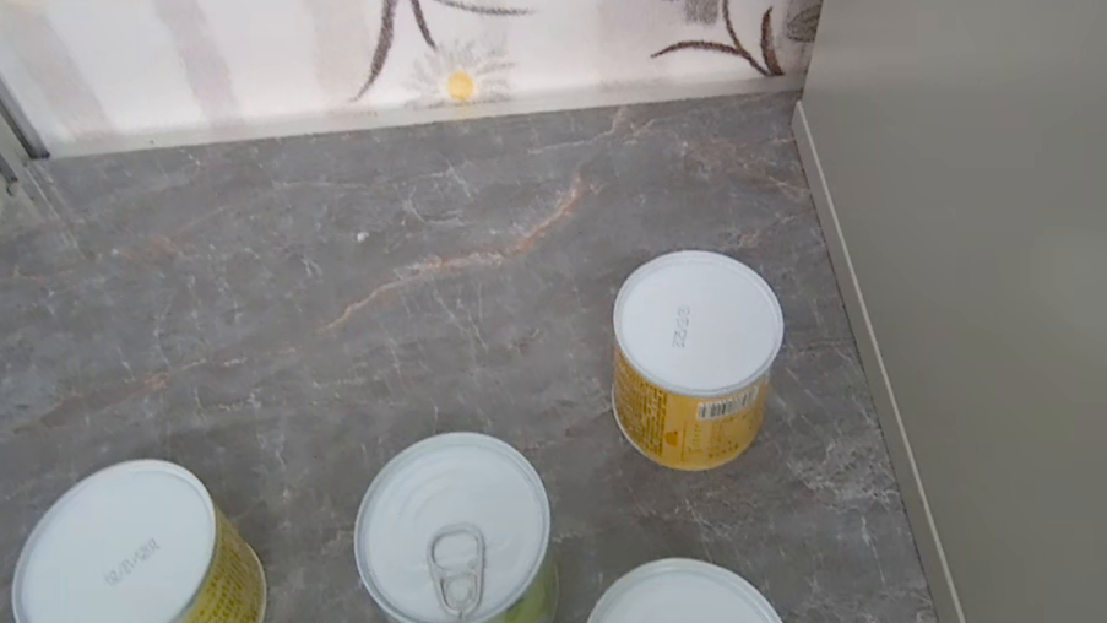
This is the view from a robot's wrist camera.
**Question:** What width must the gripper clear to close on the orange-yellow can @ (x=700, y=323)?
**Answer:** It measures about 6.8 cm.

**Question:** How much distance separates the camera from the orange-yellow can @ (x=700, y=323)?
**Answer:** Approximately 36.7 cm.

